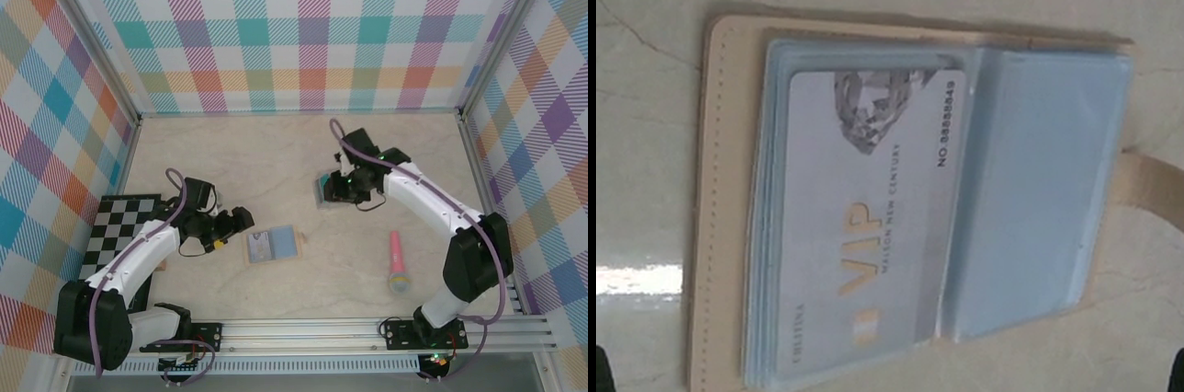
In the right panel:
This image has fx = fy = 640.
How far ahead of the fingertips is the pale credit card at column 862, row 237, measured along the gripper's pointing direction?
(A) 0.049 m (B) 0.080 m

B

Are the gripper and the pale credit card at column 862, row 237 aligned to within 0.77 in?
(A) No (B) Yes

A

